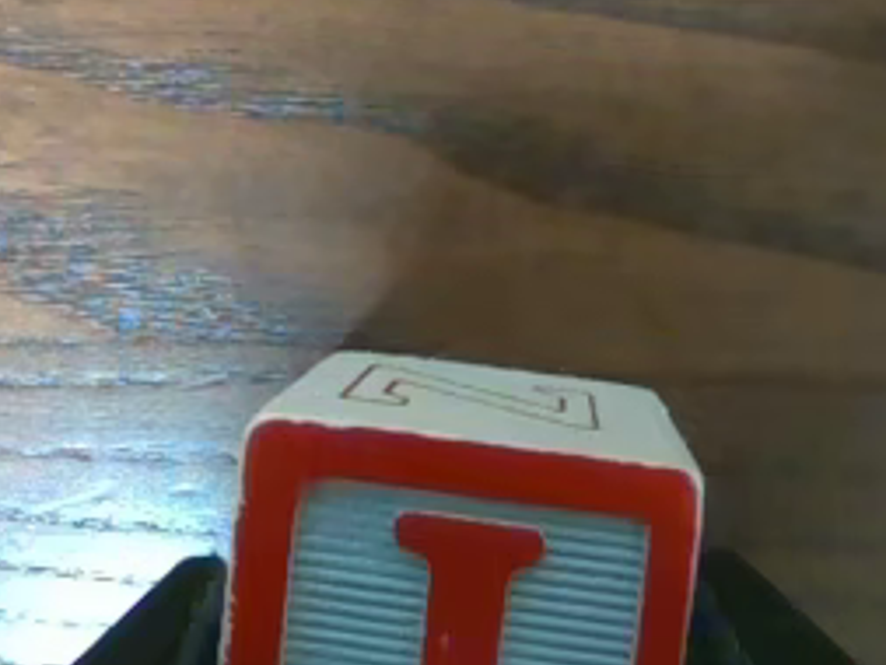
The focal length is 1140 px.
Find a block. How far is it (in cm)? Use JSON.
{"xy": [474, 495], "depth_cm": 7.3}
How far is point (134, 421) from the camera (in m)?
0.11
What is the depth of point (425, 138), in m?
0.10
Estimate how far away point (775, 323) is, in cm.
10.1
